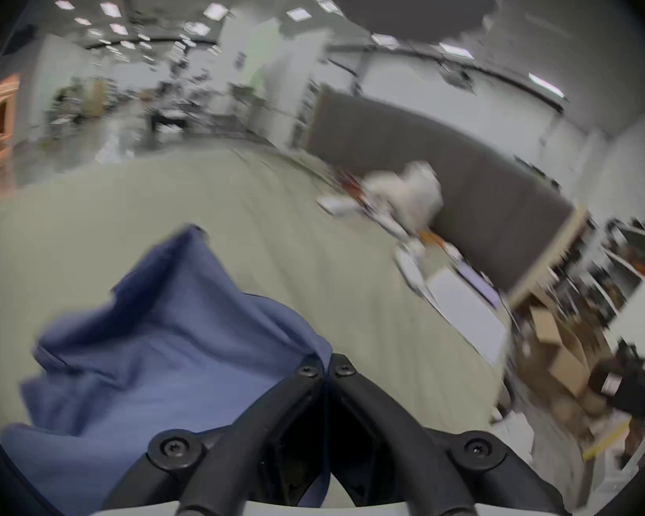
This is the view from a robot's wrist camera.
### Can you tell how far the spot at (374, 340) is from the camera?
0.278 m.

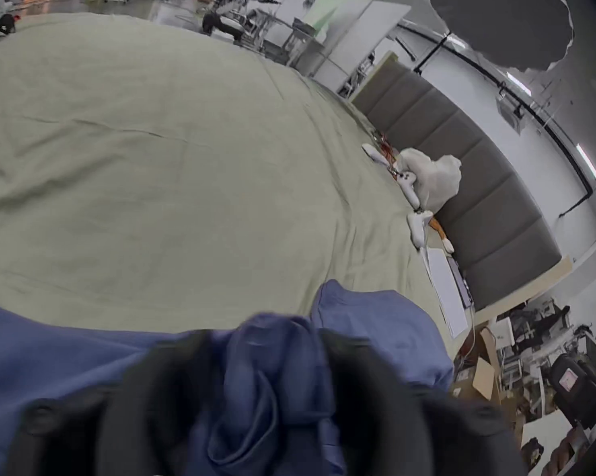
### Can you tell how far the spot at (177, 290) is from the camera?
0.138 m.

